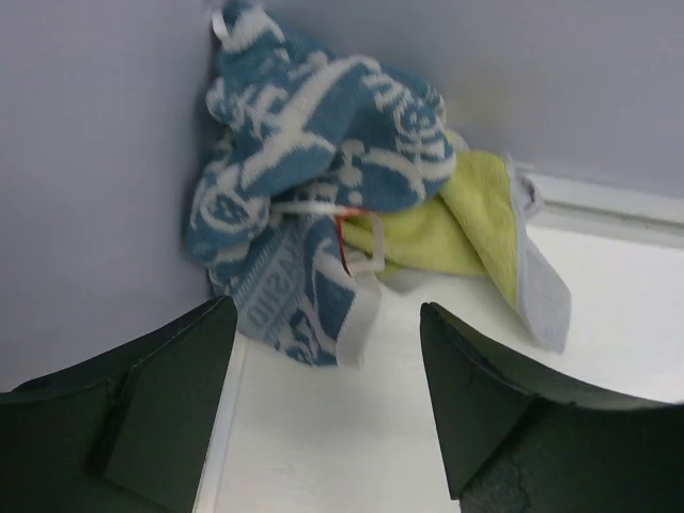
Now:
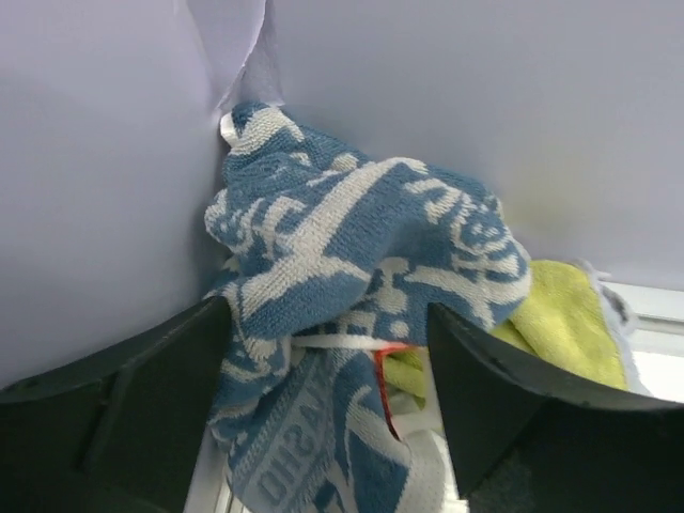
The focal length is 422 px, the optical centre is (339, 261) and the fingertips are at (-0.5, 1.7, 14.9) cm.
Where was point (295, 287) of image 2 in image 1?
[282, 154]
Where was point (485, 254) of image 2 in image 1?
[420, 139]
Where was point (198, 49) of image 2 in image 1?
out of view
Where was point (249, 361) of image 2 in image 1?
[245, 214]
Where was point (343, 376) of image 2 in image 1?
[312, 233]
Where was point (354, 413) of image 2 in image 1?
[319, 256]
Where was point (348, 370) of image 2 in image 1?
[316, 229]
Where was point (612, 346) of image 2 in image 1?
[512, 218]
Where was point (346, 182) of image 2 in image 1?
[318, 74]
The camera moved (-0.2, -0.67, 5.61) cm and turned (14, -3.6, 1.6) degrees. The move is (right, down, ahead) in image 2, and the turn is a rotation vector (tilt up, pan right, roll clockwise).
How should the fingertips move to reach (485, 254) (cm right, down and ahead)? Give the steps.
Match in image 1: (420, 139)
Lens distortion: small
Without the rotation = (420, 139) rotated by (-14, 3.6, -1.6) degrees = (442, 242)
Parallax in x = 442 − 485 = -43 px
Pixels from centre = 442 − 339 = 103 px
Depth = (focal length × move right − pixels from centre × move ahead) / parallax = (422 × (-0.2) − 103 × 5.61) / (-43) = (-84.4 − 577.83) / (-43) = -662.23 / (-43) = 15.4 cm
Right of the camera = (x − centre x) × depth / focal length = (485 − 339) × 15.4 / 422 = 5.3 cm
Down from the camera = (y − centre y) × depth / focal length = (254 − 261) × 15.4 / 422 = -0.3 cm
From the fingertips = (right, down, depth) − fingertips = (5.3, -0.3, 15.4) − (-0.5, 1.7, 14.9) = (5.8, -2.0, 0.5) cm
Between the fingers? no
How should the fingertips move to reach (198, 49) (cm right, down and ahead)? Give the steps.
Match in image 1: out of view, so can't triangulate
Depth ≈ 13.5 cm
Right of the camera = (x − centre x) × depth / focal length = (198 − 339) × 13.5 / 422 = -4.5 cm
Down from the camera = (y − centre y) × depth / focal length = (49 − 261) × 13.5 / 422 = -6.8 cm
From the fingertips = (right, down, depth) − fingertips = (-4.5, -6.8, 13.5) − (-0.5, 1.7, 14.9) = (-4.0, -8.5, -1.4) cm
Between the fingers? no
